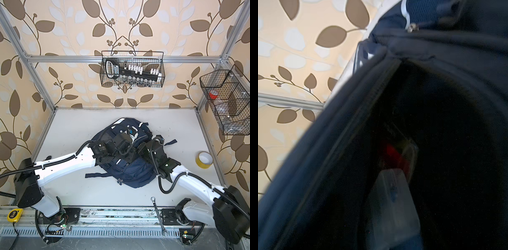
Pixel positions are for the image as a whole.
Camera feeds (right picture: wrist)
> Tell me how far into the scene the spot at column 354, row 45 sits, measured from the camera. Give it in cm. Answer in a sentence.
From the viewpoint of this photo, the spot at column 354, row 45 is 51.4 centimeters away.
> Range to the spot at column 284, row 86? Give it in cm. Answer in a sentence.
The distance from the camera to the spot at column 284, row 86 is 64.8 centimeters.
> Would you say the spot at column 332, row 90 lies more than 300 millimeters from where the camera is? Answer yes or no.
yes
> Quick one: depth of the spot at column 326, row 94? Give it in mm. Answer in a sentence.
The z-distance from the camera to the spot at column 326, row 94 is 757 millimeters.
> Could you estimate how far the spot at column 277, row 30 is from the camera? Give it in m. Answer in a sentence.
The depth of the spot at column 277, row 30 is 0.420 meters.
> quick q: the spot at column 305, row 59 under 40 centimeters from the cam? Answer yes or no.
no
